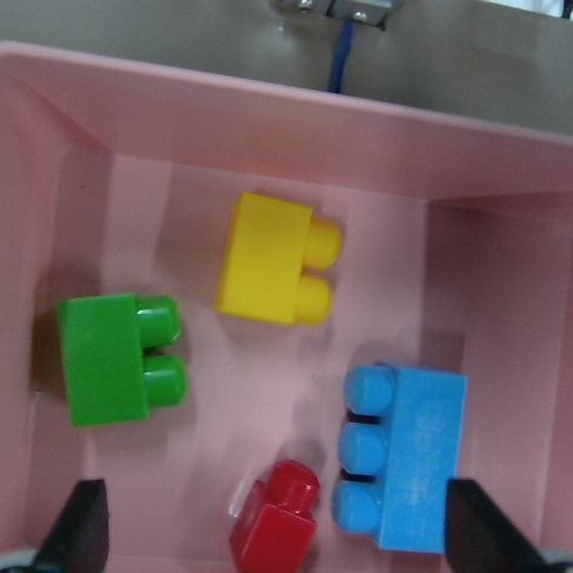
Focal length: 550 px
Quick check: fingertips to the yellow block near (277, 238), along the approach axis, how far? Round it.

5 in

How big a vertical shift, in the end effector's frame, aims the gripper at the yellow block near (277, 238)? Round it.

up: 3 in

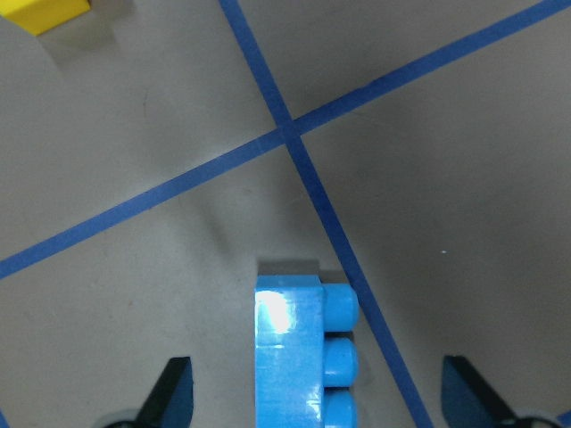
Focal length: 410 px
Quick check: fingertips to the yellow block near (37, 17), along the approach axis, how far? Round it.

3 in

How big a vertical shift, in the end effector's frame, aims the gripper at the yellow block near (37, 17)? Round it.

up: 6 in

